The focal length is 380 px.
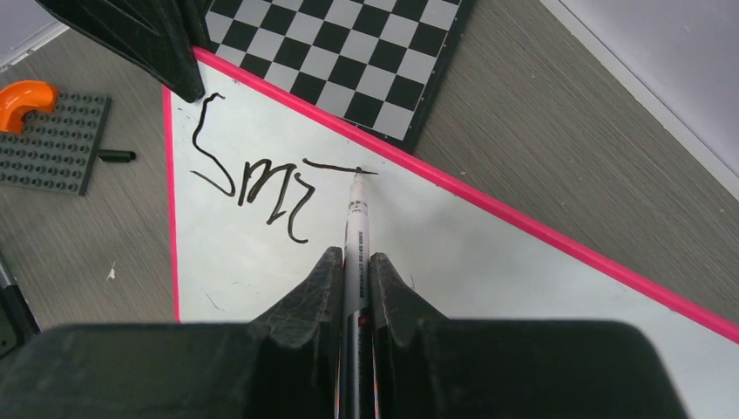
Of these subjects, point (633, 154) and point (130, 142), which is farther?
point (130, 142)

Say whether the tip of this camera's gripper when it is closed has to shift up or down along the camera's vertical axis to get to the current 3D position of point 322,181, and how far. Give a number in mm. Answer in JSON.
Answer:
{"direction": "up", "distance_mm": 36}

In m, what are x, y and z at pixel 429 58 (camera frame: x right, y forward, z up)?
(0.073, 0.429, 0.177)

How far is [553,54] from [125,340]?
514mm

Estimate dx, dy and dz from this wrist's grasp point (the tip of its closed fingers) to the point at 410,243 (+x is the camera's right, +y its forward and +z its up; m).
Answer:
(0.027, 0.051, 0.003)

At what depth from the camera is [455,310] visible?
20.8 centimetres

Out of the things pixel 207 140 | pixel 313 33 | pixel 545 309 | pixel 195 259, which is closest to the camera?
pixel 545 309

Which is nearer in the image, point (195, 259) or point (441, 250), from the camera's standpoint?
point (441, 250)

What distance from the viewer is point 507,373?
3.2 centimetres

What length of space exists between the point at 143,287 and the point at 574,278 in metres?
0.43

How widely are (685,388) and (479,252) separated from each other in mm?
112

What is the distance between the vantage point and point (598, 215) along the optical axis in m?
0.40

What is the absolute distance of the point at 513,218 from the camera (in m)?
0.17

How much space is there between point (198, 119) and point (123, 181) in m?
0.30

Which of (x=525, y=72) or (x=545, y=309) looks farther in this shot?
(x=525, y=72)

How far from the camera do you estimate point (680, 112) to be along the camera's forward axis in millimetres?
415

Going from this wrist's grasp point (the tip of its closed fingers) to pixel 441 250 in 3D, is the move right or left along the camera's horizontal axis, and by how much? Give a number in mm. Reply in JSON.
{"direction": "right", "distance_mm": 42}

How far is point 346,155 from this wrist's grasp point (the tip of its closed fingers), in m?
0.06

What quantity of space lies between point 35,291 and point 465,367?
22.23 inches

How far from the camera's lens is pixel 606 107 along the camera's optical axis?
16.69 inches

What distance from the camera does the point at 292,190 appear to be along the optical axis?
0.22 metres

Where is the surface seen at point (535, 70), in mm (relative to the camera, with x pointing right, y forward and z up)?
(200, 438, 168)

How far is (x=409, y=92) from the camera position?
42.3 cm

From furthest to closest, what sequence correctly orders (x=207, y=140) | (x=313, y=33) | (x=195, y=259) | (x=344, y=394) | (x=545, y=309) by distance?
(x=313, y=33), (x=195, y=259), (x=207, y=140), (x=545, y=309), (x=344, y=394)

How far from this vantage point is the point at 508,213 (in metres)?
0.17

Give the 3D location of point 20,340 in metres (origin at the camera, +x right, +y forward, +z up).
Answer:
(-0.386, 0.418, -0.141)

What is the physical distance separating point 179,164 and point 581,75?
0.44 metres
